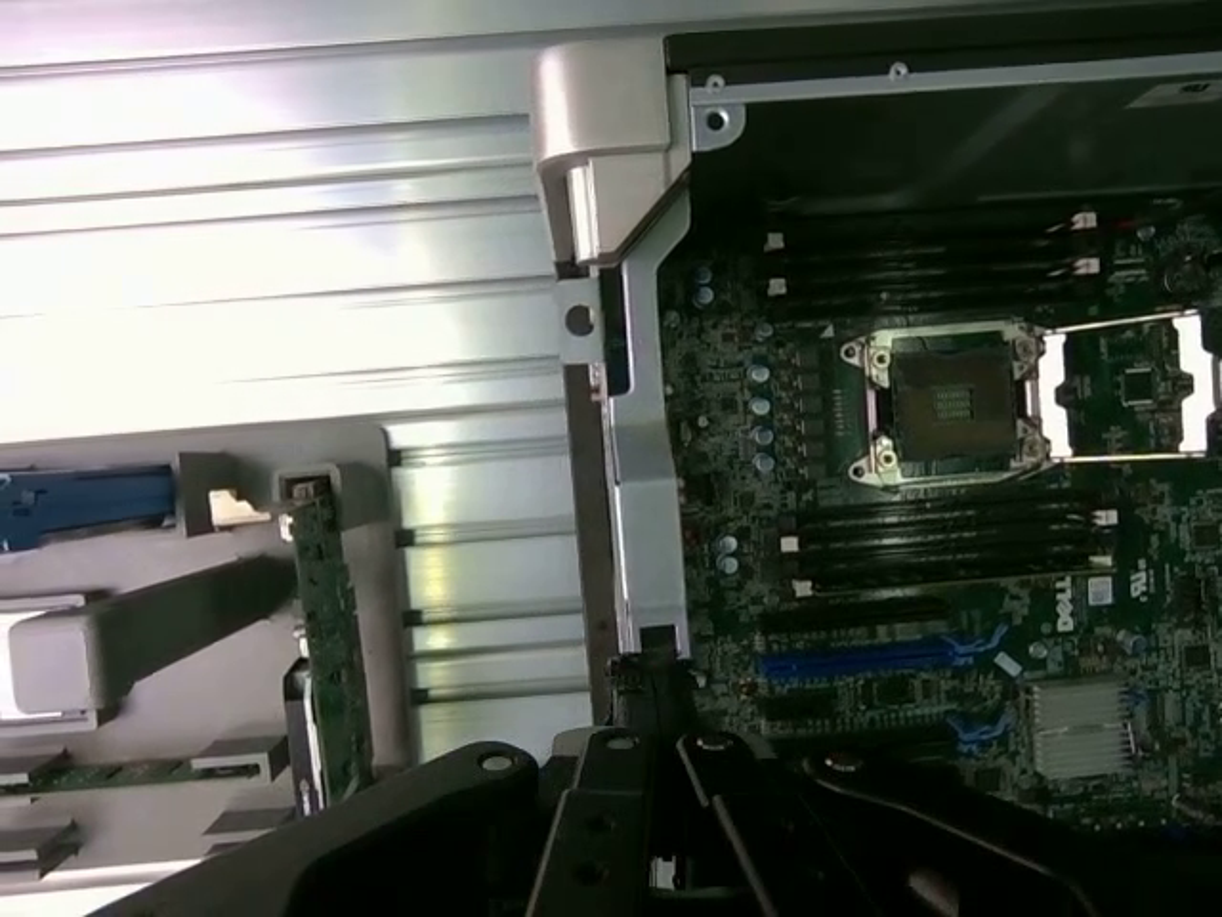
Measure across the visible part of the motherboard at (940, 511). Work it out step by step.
True span ≈ 26.3 cm
Edges: (940, 213), (940, 765)
Span in the image = 765 − 213 = 552 px
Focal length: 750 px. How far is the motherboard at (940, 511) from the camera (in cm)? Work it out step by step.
Depth = focal length × true span ÷ span in the image = 750 × 26.3 ÷ 552 = 35.7 cm
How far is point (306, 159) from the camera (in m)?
0.364
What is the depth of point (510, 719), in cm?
37.5
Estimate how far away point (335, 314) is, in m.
0.368
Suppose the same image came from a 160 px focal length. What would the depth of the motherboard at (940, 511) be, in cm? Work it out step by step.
Depth = focal length × true span ÷ span in the image = 160 × 26.3 ÷ 552 = 7.6 cm
